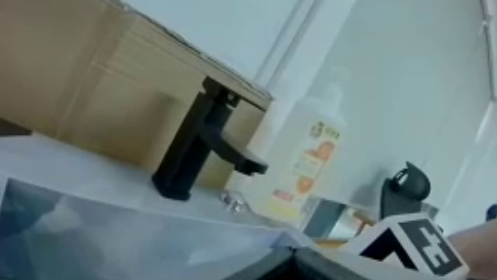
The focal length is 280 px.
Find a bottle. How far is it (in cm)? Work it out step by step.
Pixel: (303, 149)
Edges: (280, 131), (333, 157)
Apparent size = √((333 - 280)² + (157 - 131)²) = 59 px
Real size ≈ 10.8 cm
Distance from the camera = focal length × real size / apparent size = 280 × 10.8 / 59 = 51.3 cm
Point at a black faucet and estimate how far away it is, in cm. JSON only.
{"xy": [201, 136], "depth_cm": 33.5}
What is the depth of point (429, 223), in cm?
21.9
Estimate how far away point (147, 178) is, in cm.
36.9
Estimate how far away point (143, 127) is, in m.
0.396
